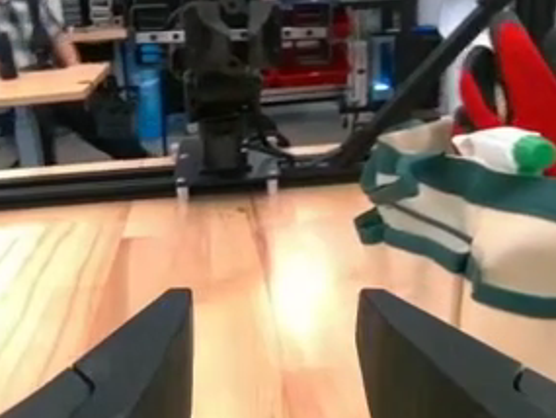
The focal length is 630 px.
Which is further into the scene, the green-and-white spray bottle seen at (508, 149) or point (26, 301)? Point (26, 301) is more distant.
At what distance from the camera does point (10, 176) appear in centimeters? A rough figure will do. The camera is 84 centimeters from point (10, 176).
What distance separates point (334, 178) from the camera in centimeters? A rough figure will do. It's about 78 centimeters away.
